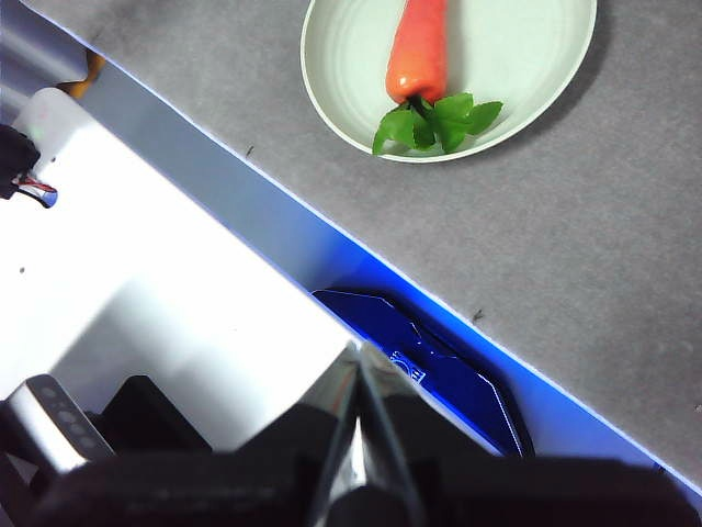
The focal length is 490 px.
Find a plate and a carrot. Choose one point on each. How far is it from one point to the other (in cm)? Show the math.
Plate: at (516, 49), depth ≈ 33.8 cm
Carrot: at (418, 55), depth ≈ 31.8 cm
Offset across the image ≈ 7.0 cm
Depth offset = 33.8 - 31.8 = 2.0 cm
Distance = √(offset across the image² + depth offset²) = √(7.0² + 2.0²) = 7.3 cm
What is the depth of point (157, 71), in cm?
44.0
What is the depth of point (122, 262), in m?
0.41
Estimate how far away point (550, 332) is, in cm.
30.3
